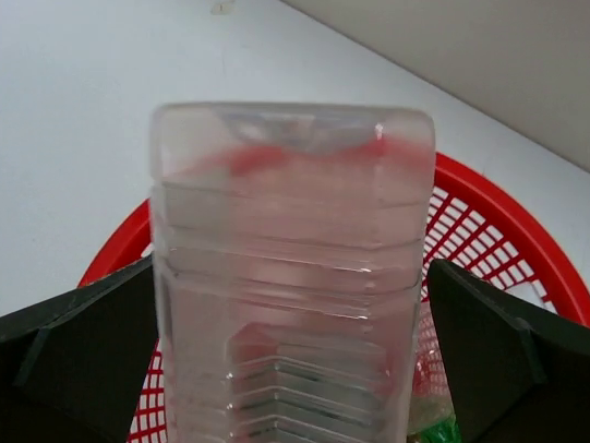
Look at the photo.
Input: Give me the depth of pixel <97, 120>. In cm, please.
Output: ~50.3 cm.
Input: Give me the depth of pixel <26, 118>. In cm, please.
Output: ~51.1 cm.
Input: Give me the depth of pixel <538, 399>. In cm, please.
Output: ~7.5 cm.
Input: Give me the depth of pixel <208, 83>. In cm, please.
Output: ~50.9 cm.
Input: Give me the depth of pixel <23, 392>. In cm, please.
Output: ~7.9 cm.
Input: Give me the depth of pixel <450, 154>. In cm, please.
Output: ~45.3 cm.
